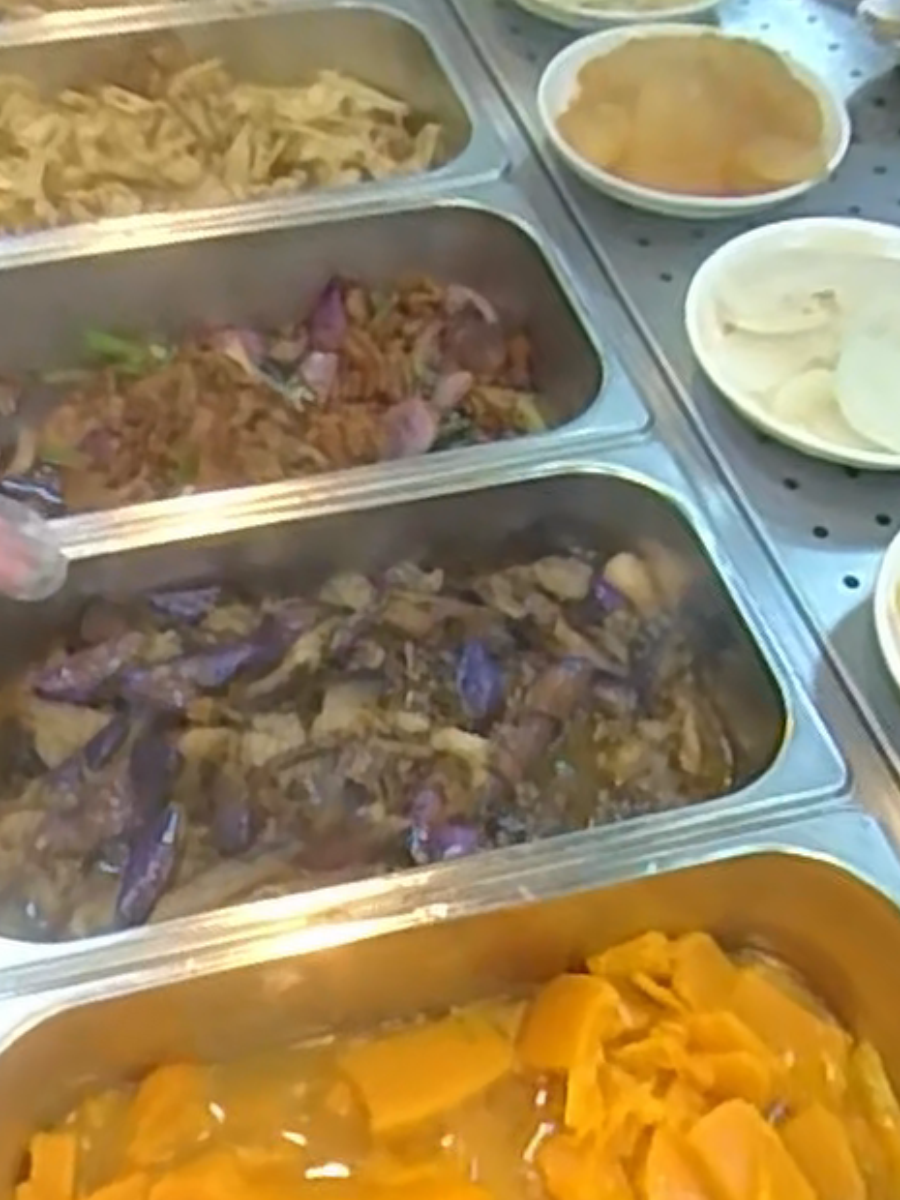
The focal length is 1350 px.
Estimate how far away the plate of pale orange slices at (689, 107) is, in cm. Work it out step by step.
Edge pixels: (540, 122), (849, 122)
Physical size: about 14.9 cm
Apparent size = 849 - 540 = 309 px
Depth = focal length * physical size / apparent size = 1350 * 14.9 / 309 = 65.1 cm
